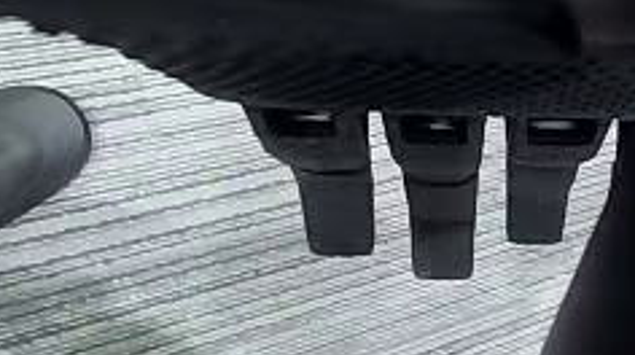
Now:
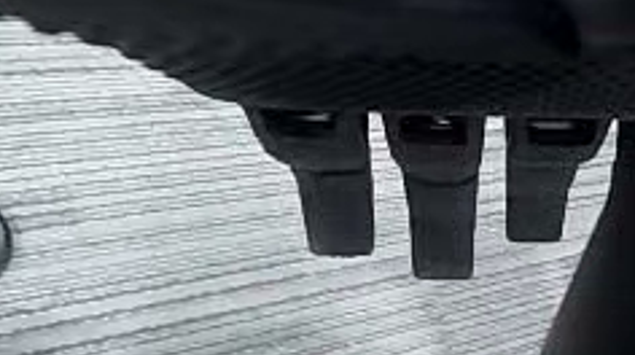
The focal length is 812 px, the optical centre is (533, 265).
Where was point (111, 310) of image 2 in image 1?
[191, 200]
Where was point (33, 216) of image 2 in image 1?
[108, 107]
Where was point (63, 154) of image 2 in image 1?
hidden
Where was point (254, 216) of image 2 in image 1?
hidden
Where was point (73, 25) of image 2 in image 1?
on the gripper
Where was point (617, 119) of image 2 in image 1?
on the gripper
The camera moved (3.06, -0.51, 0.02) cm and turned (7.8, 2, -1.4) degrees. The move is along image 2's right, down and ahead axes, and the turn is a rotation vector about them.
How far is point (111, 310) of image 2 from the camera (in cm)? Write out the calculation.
Same point in image 1: (191, 200)
Lens distortion: small
Without the rotation = (191, 200) rotated by (-7.8, -2, 1.4) degrees = (158, 302)
Disparity in x = 158 - 111 = 47 px
Pixels from centre = 158 - 533 = -375 px
Depth = (focal length × move right - pixels from centre × move ahead) / disparity = (812 × 3.06 - (-375) × 0.02) / 47 = (2484.72 - (-7.5)) / 47 = 2492.22 / 47 = 53.0 cm
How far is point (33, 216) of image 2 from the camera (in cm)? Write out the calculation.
Same point in image 1: (108, 107)
Lens distortion: small
Without the rotation = (108, 107) rotated by (-7.8, -2, 1.4) degrees = (82, 207)
Disparity in x = 82 - 33 = 49 px
Pixels from centre = 82 - 533 = -451 px
Depth = (focal length × move right - pixels from centre × move ahead) / disparity = (812 × 3.06 - (-451) × 0.02) / 49 = (2484.72 - (-9.02)) / 49 = 2493.74 / 49 = 50.9 cm
